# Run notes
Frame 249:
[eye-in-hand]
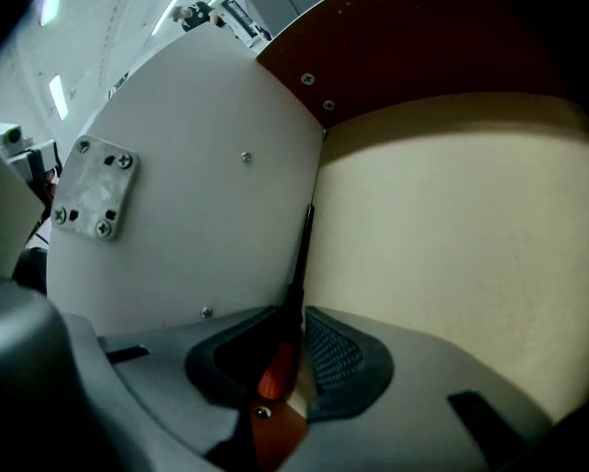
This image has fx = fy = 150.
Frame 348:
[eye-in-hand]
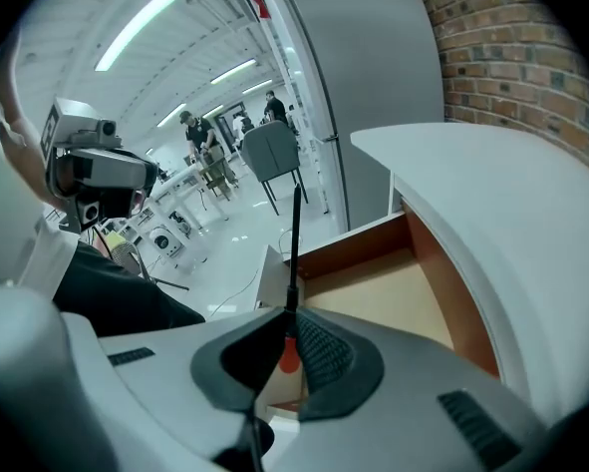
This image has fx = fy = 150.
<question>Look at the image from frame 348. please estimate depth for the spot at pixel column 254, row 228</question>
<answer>The camera sees the spot at pixel column 254, row 228 at a depth of 153.2 cm.</answer>
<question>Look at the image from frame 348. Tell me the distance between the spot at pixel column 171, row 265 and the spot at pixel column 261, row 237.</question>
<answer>The spot at pixel column 171, row 265 and the spot at pixel column 261, row 237 are 127.6 cm apart.</answer>
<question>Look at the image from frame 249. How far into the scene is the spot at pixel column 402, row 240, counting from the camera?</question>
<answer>The range from the camera to the spot at pixel column 402, row 240 is 8.1 cm.</answer>
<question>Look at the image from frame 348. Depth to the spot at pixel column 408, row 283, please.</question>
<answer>The spot at pixel column 408, row 283 sits 25.2 cm from the camera.</answer>
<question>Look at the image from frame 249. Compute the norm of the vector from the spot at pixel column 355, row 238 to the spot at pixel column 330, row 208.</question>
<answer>Going straight from the spot at pixel column 355, row 238 to the spot at pixel column 330, row 208 covers 3.3 cm.</answer>
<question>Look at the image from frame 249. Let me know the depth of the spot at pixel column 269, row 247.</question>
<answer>The spot at pixel column 269, row 247 appears at a camera distance of 10.3 cm.</answer>
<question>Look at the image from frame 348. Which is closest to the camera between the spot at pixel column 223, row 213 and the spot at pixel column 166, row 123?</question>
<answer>Comparing the spot at pixel column 223, row 213 and the spot at pixel column 166, row 123, the smaller distance from the camera belongs to the spot at pixel column 223, row 213.</answer>
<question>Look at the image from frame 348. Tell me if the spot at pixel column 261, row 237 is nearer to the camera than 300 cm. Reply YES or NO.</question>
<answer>YES</answer>
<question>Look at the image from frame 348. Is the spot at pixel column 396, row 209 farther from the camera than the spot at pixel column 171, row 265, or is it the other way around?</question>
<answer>Of the pair the spot at pixel column 396, row 209 and the spot at pixel column 171, row 265, the one farther out is the spot at pixel column 171, row 265.</answer>
